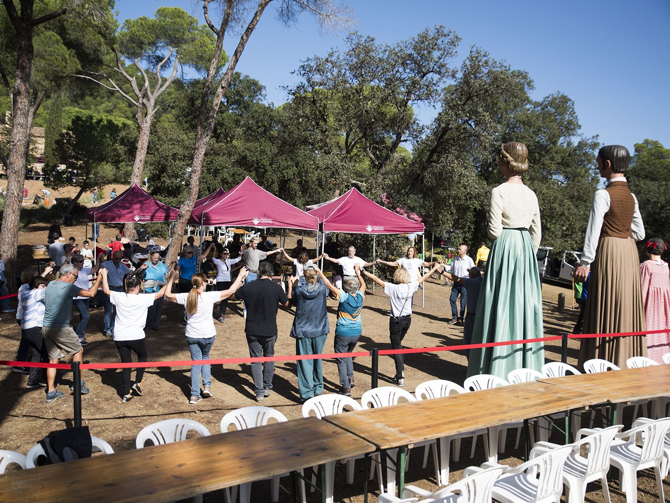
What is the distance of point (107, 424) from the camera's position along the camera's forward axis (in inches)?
227

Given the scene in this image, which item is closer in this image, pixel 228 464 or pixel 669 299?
pixel 228 464

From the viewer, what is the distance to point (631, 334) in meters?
5.87

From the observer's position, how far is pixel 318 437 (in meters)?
3.34

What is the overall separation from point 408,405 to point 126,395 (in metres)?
3.98

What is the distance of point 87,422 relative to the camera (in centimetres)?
578

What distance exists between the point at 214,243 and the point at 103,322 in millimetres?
3435

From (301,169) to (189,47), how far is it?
8.18 m

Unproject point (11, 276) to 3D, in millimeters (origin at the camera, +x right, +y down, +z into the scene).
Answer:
(-7579, 579, 12189)

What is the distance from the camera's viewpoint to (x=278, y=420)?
4.14m

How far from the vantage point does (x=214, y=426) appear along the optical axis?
5793 mm

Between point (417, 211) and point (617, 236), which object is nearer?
point (617, 236)

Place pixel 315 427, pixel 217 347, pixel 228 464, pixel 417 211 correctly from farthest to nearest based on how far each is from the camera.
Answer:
pixel 417 211
pixel 217 347
pixel 315 427
pixel 228 464

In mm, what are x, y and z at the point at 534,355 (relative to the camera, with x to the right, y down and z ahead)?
(2329, 1215, 6115)

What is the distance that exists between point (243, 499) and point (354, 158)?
20621 millimetres

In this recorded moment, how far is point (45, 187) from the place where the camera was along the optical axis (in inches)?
1400

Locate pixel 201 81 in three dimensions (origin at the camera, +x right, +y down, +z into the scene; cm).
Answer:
(-858, -1087, 3339)

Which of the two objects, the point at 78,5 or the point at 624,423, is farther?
the point at 78,5

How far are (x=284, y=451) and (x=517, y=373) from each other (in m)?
3.24

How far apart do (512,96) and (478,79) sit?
8.96 feet

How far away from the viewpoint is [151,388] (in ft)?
22.9

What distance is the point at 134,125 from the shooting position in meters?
31.7

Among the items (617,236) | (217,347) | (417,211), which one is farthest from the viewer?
(417,211)
